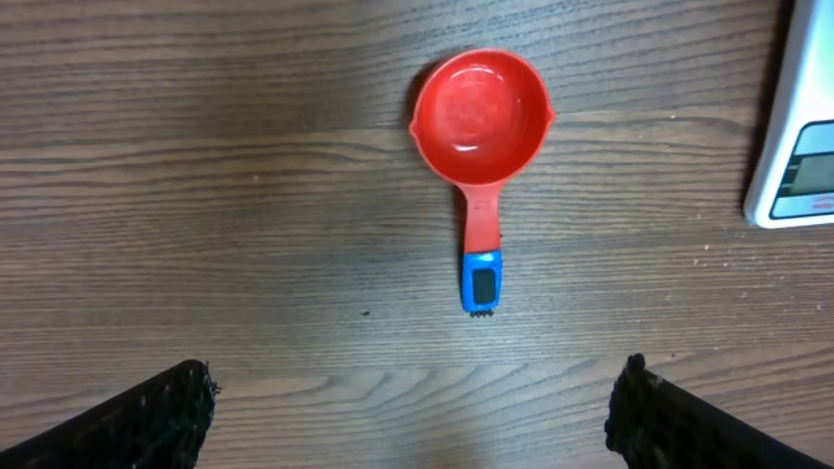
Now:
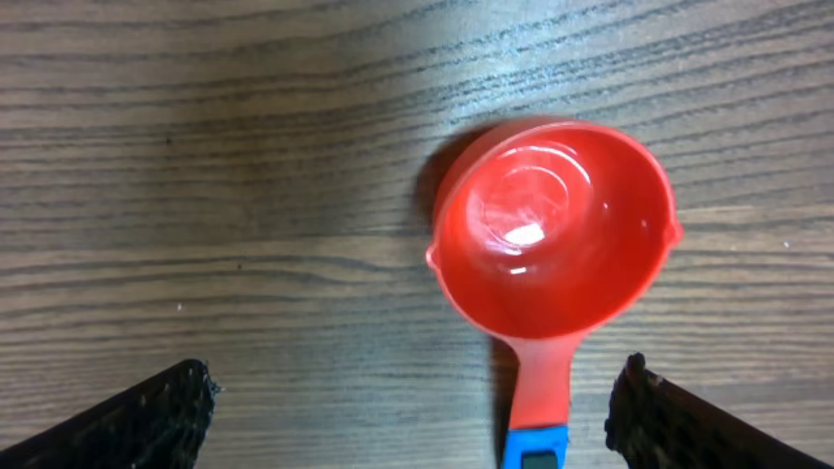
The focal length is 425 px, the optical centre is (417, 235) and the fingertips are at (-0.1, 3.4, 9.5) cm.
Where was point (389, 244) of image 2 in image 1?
[389, 134]
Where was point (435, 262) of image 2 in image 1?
[415, 132]
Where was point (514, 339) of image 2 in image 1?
[463, 185]
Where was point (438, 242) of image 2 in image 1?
[416, 122]
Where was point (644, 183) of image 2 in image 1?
[533, 85]
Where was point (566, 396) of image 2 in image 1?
[497, 229]
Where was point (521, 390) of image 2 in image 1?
[470, 224]
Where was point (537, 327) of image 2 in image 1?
[479, 178]
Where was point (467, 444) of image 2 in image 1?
[440, 276]
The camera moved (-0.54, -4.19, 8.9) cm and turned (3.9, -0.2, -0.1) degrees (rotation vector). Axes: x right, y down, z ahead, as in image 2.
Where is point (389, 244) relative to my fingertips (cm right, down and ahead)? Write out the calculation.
Match in image 1: (389, 134)
Lens distortion: small
Without the rotation = (389, 134) rotated by (-3.9, 0.2, 0.1) degrees = (391, 164)
Disparity in y = 164 - 244 = -80 px
Pixels from centre = 164 - 235 = -71 px
Depth = (focal length * move down - pixels from centre * move ahead) / disparity = (425 * (-4.19) - (-71) * 8.9) / (-80) = (-1780.75 - (-631.9)) / (-80) = -1148.85 / (-80) = 14.4 cm
Right of the camera = (x - centre x) * depth / focal length = (389 - 417) * 14.4 / 425 = -0.9 cm
Down from the camera = (y - centre y) * depth / focal length = (244 - 235) * 14.4 / 425 = 0.3 cm
From the fingertips = (right, down, depth) - fingertips = (-0.9, 0.3, 14.4) - (-0.1, 3.4, 9.5) = (-0.8, -3.1, 4.9) cm
If I closed now, would that point be between the fingertips? no
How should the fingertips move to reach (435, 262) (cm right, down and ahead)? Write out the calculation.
Match in image 1: (415, 132)
Lens distortion: small
Without the rotation = (415, 132) rotated by (-3.9, 0.2, 0.1) degrees = (417, 162)
Disparity in y = 162 - 262 = -100 px
Pixels from centre = 162 - 235 = -73 px
Depth = (focal length * move down - pixels from centre * move ahead) / disparity = (425 * (-4.19) - (-73) * 8.9) / (-100) = (-1780.75 - (-649.7)) / (-100) = -1131.05 / (-100) = 11.3 cm
Right of the camera = (x - centre x) * depth / focal length = (435 - 417) * 11.3 / 425 = 0.5 cm
Down from the camera = (y - centre y) * depth / focal length = (262 - 235) * 11.3 / 425 = 0.7 cm
From the fingertips = (right, down, depth) - fingertips = (0.5, 0.7, 11.3) - (-0.1, 3.4, 9.5) = (0.6, -2.7, 1.8) cm
If I closed now, would that point be between the fingertips? no
